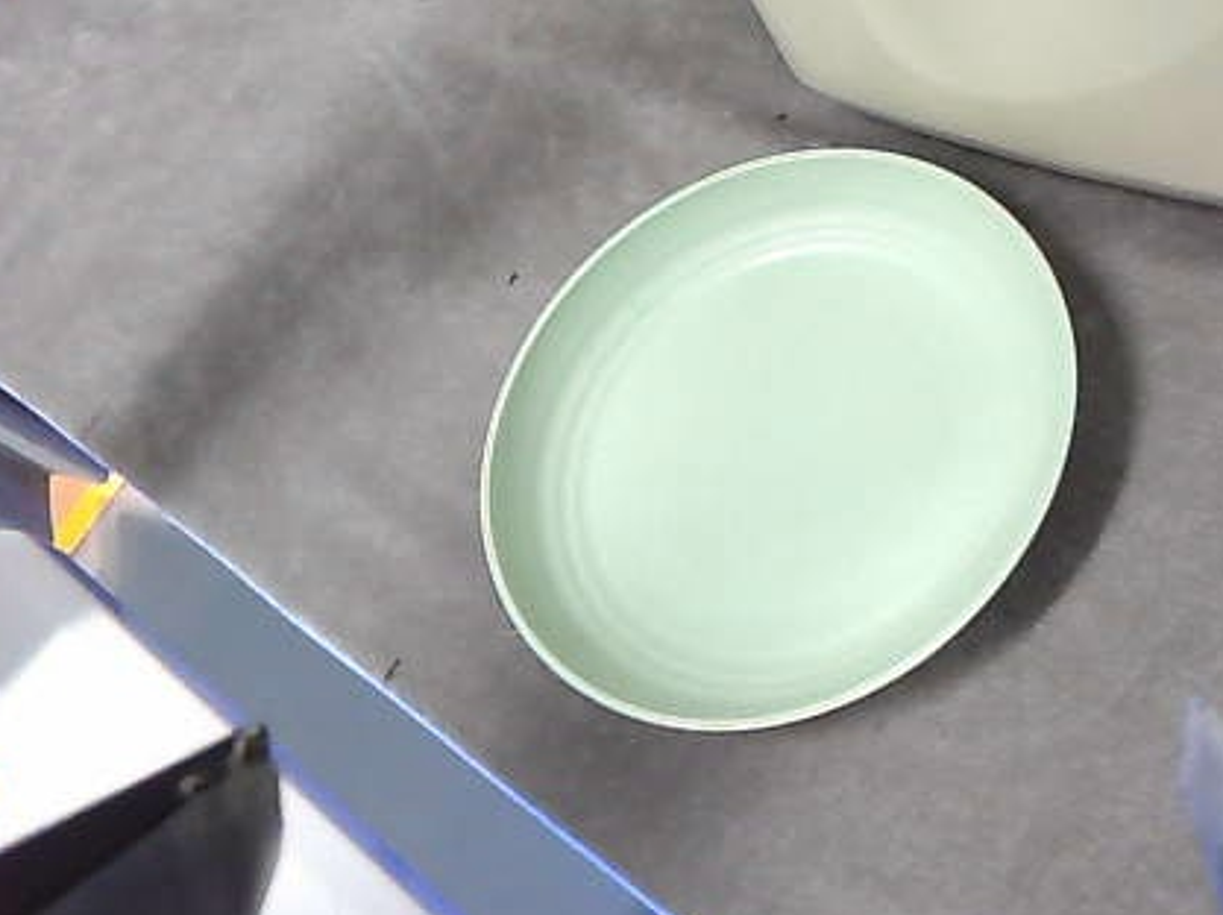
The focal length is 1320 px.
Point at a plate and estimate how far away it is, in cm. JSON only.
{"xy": [784, 432], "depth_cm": 42.8}
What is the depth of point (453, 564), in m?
0.47
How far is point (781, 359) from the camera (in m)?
0.44
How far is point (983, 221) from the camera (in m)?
0.41
